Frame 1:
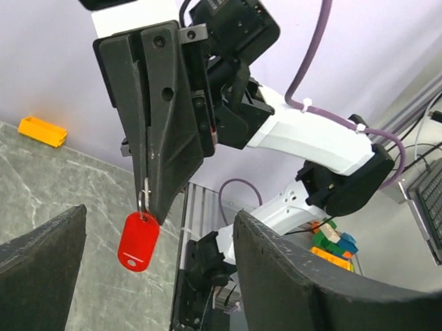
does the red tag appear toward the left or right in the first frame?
left
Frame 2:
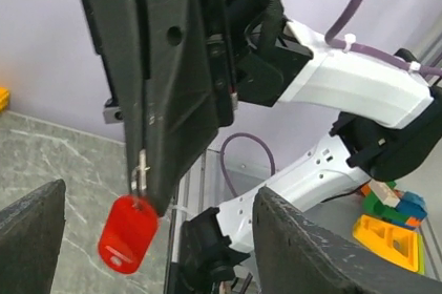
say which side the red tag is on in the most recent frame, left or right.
left
